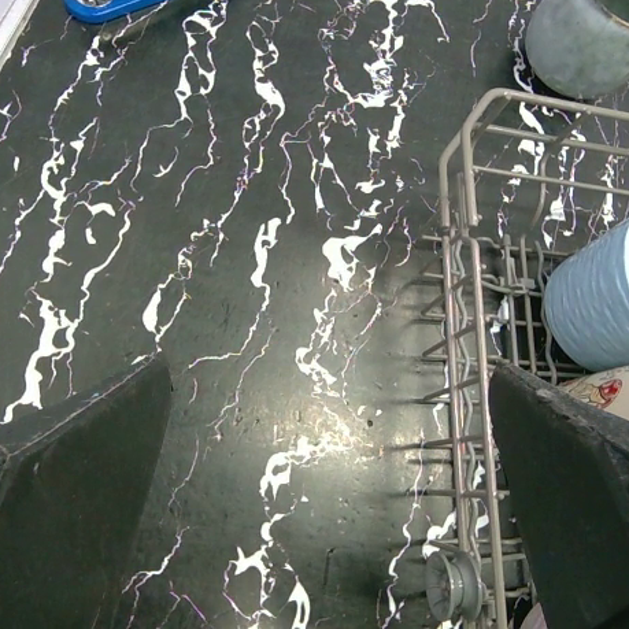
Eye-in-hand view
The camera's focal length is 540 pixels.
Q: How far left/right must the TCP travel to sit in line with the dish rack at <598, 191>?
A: 21.2 centimeters right
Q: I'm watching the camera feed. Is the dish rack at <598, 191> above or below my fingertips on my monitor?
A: above
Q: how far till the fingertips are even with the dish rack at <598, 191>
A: ~26.5 centimeters
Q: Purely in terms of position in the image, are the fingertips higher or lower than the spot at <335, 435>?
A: higher
